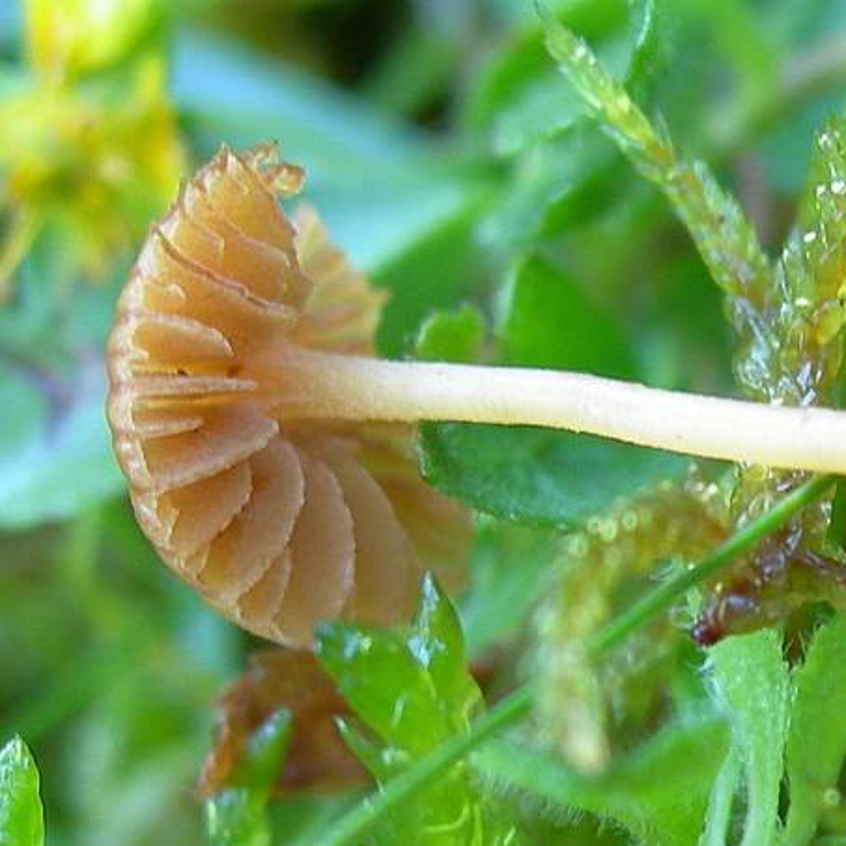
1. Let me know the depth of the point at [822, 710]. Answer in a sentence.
The depth of the point at [822, 710] is 5 centimeters.
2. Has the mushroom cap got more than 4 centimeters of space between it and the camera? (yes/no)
Yes
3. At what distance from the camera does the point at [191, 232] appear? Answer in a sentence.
The point at [191, 232] is at a depth of 5 centimeters.
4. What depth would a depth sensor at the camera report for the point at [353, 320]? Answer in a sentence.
Seen from the camera, the point at [353, 320] lies at a depth of 6 centimeters.
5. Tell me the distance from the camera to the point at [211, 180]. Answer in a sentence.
Looking through the camera, the point at [211, 180] is about 5 centimeters away.
